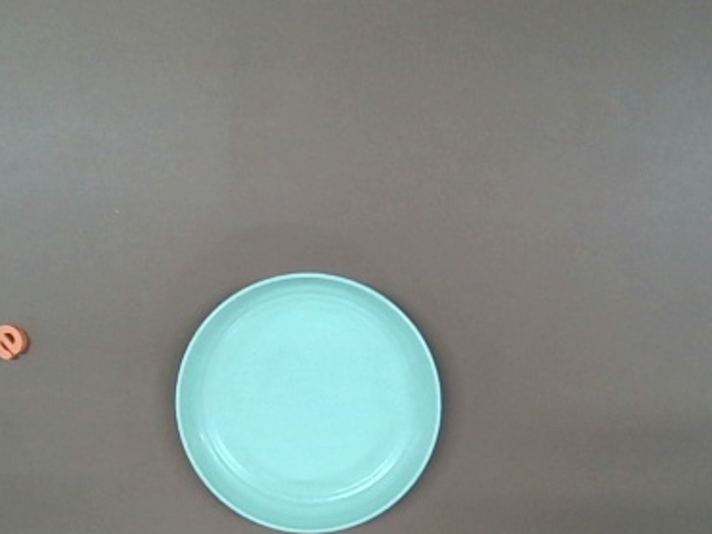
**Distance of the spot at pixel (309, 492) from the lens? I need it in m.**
0.563 m

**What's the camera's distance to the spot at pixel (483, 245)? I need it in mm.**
563 mm

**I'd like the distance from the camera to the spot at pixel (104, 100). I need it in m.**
0.565 m

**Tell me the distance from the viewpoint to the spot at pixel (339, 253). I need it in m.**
0.565 m

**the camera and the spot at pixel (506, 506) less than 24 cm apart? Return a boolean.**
False

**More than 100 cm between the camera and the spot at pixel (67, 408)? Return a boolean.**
False

